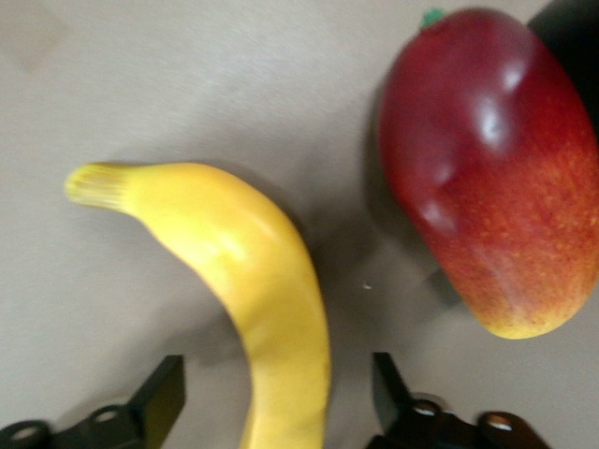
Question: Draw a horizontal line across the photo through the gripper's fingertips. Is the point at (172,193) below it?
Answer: Nope.

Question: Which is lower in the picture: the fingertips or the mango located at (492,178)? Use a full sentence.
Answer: The fingertips are lower in the picture.

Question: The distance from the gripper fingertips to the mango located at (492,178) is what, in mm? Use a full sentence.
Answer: Right now, the mango located at (492,178) is 117 mm from the gripper tips.

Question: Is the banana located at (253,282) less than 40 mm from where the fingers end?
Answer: nope

